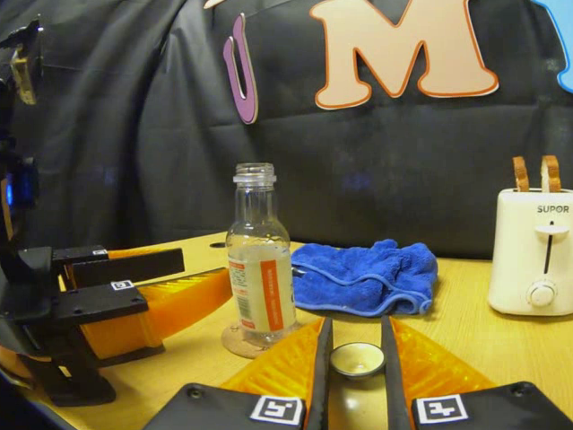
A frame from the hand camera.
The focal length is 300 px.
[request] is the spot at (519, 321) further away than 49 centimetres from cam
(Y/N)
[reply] N
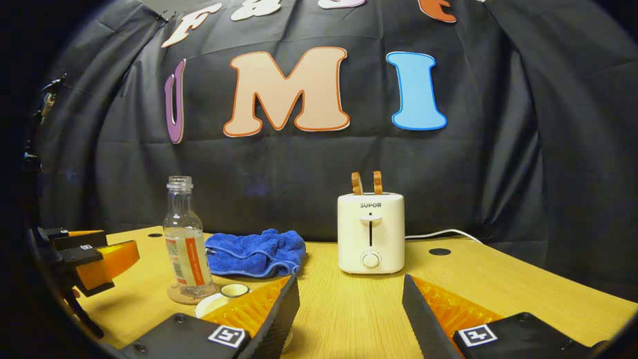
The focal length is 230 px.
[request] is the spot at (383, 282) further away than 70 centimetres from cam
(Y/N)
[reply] N
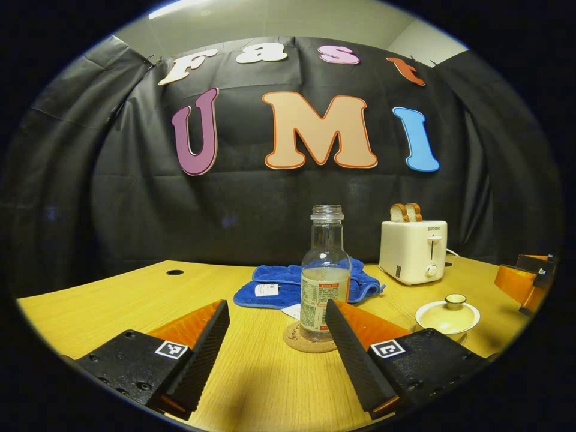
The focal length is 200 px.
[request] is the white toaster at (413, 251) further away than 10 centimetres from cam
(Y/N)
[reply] Y
